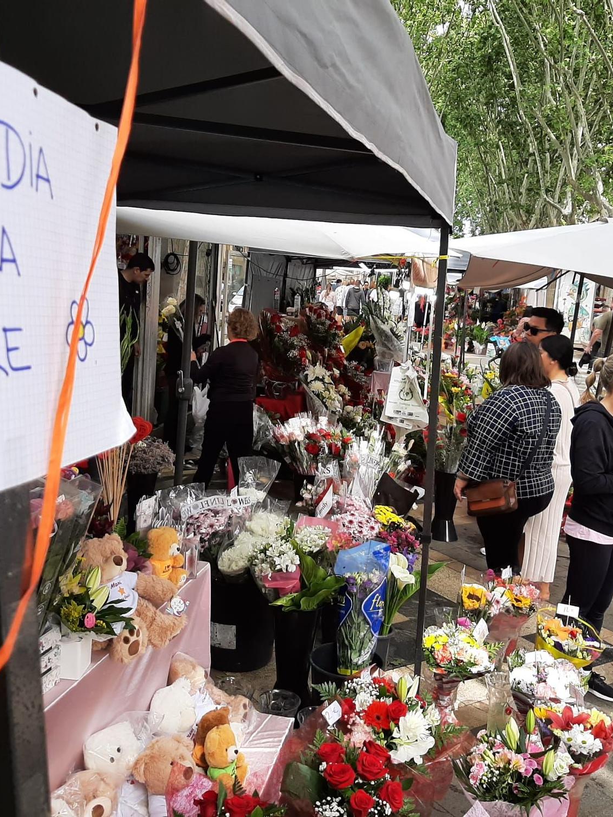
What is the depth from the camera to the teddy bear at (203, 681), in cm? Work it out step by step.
Opposite edges: (169, 664), (248, 711)
Real size parallel to the image plane ≈ 36.5 cm
Size in the image = √((248 - 169)² + (711 - 664)²) = 92 px
Focal length ≈ 720 px
Depth = focal length · real size / size in the image = 720 · 36.5 / 92 = 285.7 cm
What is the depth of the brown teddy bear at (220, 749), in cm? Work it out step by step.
Opposite edges: (206, 713), (232, 791)
Real size parallel to the image plane ≈ 27.2 cm
Size in the image = √((232 - 206)² + (791 - 713)²) = 82 px
Depth = focal length · real size / size in the image = 720 · 27.2 / 82 = 238.8 cm
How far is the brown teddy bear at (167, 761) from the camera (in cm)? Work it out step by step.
Opposite edges: (133, 765), (195, 765)
Real size parallel to the image plane ≈ 19.6 cm
Size in the image = 195 - 133 = 62 px
Depth = focal length · real size / size in the image = 720 · 19.6 / 62 = 227.6 cm
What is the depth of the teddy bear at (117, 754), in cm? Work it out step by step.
Opposite edges: (82, 748), (143, 748)
Real size parallel to the image plane ≈ 19.9 cm
Size in the image = 143 - 82 = 61 px
Depth = focal length · real size / size in the image = 720 · 19.9 / 61 = 234.9 cm
